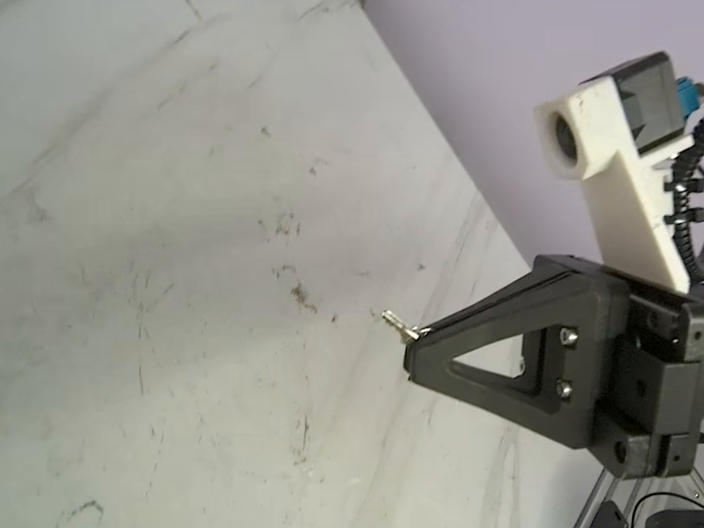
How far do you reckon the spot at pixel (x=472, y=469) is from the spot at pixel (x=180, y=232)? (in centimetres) About 31.5 cm.
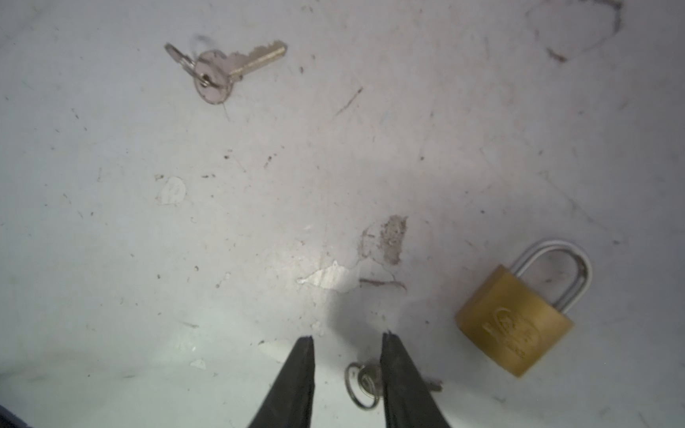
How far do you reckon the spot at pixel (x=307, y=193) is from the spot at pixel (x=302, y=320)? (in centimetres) About 5.2 cm.
